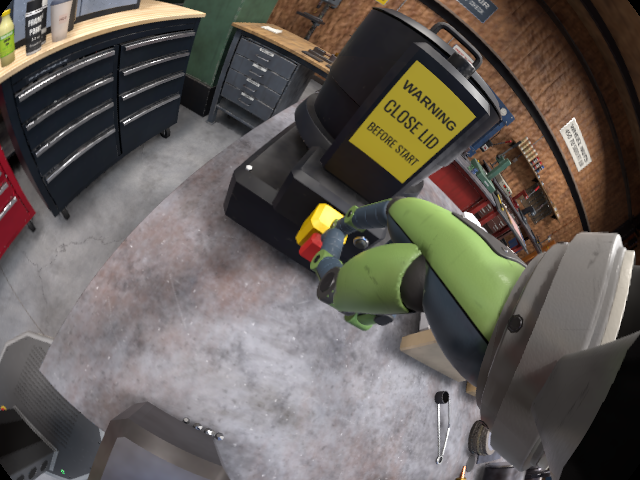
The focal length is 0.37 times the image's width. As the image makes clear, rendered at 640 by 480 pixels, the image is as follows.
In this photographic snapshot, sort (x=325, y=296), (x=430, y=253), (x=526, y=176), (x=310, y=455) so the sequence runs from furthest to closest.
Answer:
(x=526, y=176), (x=310, y=455), (x=325, y=296), (x=430, y=253)

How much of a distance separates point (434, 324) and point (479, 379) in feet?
0.074

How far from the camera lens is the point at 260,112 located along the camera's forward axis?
1.467 metres

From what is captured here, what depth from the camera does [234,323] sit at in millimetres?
325

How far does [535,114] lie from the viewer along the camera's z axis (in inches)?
87.27

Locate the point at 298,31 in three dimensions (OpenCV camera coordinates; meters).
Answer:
(-0.341, -3.306, 2.688)

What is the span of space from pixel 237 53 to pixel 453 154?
1609 millimetres

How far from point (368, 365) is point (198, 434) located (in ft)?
1.048

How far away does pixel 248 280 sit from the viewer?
0.371 meters

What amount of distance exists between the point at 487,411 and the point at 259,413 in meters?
0.344

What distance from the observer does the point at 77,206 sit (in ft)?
2.764

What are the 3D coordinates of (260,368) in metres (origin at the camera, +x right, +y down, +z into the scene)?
(-0.089, 0.193, 0.309)

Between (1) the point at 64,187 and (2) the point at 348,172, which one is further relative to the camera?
(1) the point at 64,187

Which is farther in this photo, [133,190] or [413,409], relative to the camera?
[133,190]

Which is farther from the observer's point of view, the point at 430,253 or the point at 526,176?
the point at 526,176

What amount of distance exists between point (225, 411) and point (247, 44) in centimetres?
176.5

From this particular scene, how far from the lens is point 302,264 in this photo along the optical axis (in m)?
0.416

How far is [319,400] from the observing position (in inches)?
12.74

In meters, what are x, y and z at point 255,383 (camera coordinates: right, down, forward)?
(-0.095, 0.212, 0.294)

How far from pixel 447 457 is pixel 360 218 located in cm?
67.3

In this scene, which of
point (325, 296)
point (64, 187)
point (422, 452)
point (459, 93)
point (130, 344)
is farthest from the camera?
point (64, 187)

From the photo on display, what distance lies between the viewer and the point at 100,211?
92.8cm

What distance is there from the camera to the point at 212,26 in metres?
1.060
